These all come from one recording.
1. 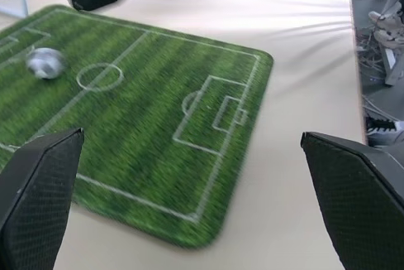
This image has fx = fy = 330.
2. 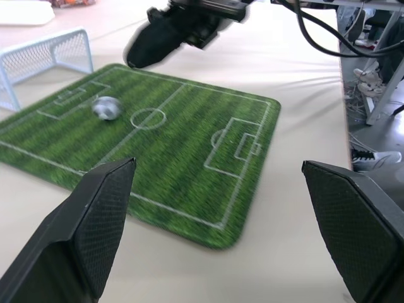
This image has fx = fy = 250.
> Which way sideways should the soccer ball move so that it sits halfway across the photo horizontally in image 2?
Right
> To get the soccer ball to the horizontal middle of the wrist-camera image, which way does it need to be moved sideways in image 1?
Right
